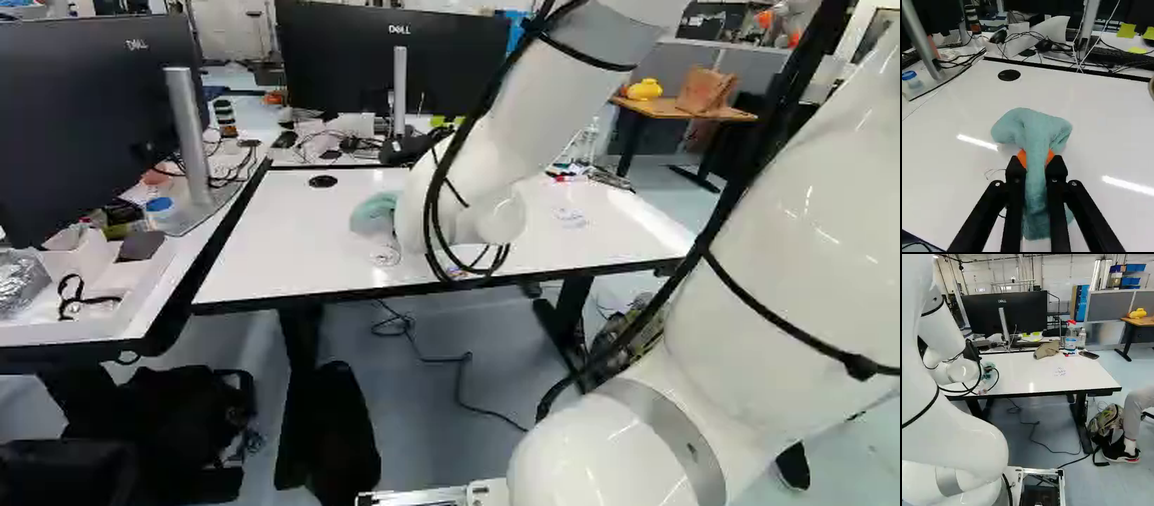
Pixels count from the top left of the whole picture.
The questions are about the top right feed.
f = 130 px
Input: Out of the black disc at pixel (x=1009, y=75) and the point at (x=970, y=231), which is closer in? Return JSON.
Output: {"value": "point at (x=970, y=231)"}
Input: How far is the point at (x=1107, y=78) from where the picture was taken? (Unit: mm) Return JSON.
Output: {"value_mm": 469}
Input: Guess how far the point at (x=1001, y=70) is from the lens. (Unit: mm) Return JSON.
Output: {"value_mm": 537}
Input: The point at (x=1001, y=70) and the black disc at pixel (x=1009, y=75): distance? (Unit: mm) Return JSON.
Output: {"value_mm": 61}
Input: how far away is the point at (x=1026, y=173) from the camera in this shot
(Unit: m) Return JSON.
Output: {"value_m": 0.134}
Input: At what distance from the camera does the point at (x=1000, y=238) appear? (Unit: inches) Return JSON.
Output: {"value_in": 7.3}
